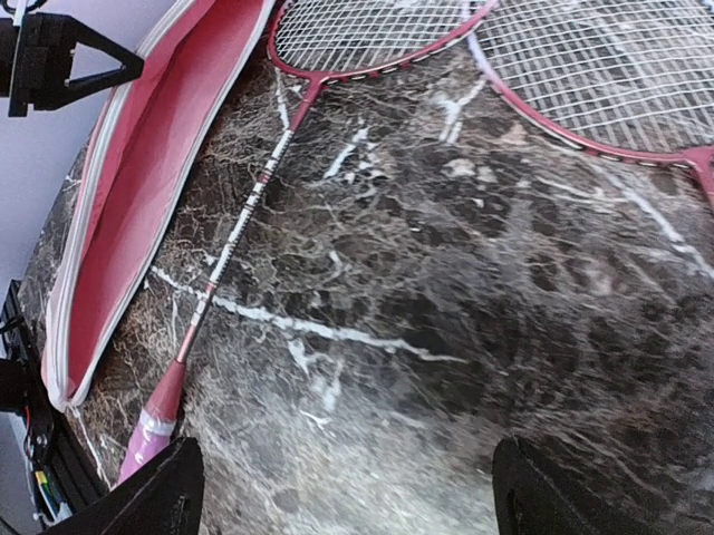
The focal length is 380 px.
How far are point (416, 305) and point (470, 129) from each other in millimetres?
102

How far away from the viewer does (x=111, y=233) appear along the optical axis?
0.28 meters

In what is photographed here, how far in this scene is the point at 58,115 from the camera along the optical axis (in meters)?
0.40

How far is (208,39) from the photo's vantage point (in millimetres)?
274

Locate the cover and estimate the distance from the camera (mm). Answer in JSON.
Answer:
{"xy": [145, 167], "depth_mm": 286}

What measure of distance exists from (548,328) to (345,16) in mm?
273

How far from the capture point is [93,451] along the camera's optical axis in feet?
0.83

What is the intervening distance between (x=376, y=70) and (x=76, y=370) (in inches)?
12.91

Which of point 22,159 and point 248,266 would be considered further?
point 22,159

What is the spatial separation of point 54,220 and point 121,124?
267 millimetres

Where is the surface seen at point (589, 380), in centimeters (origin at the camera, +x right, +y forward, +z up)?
(10.6, 13.9, -4.9)

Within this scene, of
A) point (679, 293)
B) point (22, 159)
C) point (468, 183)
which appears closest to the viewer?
point (679, 293)

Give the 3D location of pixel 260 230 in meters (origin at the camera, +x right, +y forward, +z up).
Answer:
(-0.054, 0.235, 0.024)

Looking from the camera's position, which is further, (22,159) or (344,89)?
(22,159)

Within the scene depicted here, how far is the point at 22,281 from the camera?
409mm

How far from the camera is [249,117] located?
0.27 meters

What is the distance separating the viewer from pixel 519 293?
163mm

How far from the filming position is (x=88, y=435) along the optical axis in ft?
0.86
